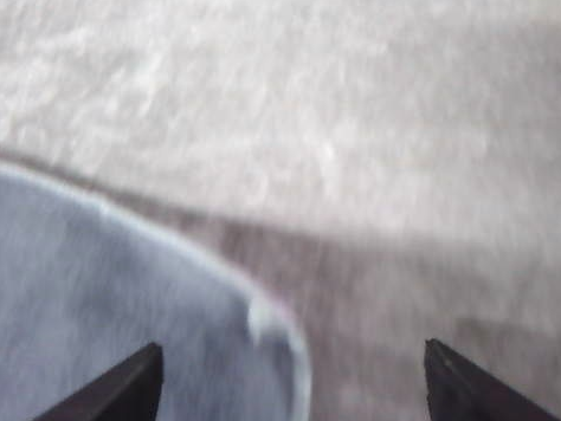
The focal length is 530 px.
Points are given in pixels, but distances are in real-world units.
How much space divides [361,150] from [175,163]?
73 mm

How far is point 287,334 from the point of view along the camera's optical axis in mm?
156

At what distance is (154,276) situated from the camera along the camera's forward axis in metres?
0.187

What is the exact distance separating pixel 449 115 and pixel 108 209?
13.0cm

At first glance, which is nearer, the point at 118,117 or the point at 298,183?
the point at 298,183

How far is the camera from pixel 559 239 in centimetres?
12.9

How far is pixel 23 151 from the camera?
248mm

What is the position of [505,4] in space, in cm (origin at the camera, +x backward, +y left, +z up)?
(-15.6, -6.5, 5.9)

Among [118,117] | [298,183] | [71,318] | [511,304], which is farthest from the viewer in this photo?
[118,117]

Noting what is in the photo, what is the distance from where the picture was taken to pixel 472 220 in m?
0.140

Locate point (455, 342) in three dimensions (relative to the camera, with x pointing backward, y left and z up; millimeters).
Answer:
(-133, -44, -33)

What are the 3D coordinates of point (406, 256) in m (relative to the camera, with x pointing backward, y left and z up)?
(-0.146, -0.035, -0.013)

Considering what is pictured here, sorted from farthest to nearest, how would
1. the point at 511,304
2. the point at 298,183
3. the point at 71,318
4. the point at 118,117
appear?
the point at 118,117 > the point at 71,318 > the point at 298,183 > the point at 511,304

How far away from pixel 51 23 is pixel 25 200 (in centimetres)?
9.4

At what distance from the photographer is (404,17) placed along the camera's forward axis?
0.171 m

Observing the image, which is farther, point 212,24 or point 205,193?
point 212,24

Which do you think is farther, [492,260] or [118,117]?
[118,117]

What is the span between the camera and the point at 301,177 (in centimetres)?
17.1

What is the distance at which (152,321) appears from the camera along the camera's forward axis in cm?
18.1

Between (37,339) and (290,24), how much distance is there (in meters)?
0.151

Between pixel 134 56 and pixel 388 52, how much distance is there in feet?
0.374

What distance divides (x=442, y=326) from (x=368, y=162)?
2.09 inches

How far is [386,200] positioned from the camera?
0.154 metres
